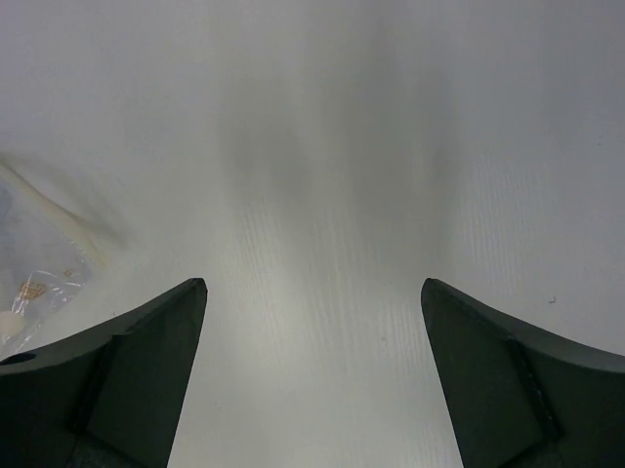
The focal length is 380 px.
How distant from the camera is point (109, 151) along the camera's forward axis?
0.28m

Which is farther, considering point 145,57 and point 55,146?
point 55,146

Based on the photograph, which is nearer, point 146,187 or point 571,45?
point 571,45

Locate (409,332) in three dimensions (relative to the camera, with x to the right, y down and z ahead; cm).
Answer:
(6.7, 6.9, 27.6)

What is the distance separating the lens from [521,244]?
25.3 centimetres

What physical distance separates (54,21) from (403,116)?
0.849 feet

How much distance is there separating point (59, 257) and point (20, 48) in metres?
0.16

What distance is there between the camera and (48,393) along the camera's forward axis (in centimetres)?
6.3

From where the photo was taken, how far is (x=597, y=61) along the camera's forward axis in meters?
0.23

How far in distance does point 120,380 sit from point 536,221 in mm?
254

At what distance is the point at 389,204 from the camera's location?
0.26m

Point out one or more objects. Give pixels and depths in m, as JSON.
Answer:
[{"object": "bag", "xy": [39, 253], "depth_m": 0.310}]

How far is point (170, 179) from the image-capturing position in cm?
28.1

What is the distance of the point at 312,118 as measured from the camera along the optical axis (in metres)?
0.26

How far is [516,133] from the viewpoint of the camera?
9.50 inches

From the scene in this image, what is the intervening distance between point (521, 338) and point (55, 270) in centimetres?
34.5

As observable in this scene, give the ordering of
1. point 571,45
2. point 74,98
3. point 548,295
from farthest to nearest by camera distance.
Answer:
1. point 74,98
2. point 548,295
3. point 571,45

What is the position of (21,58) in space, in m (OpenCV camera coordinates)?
(-0.219, -0.133, 0.281)
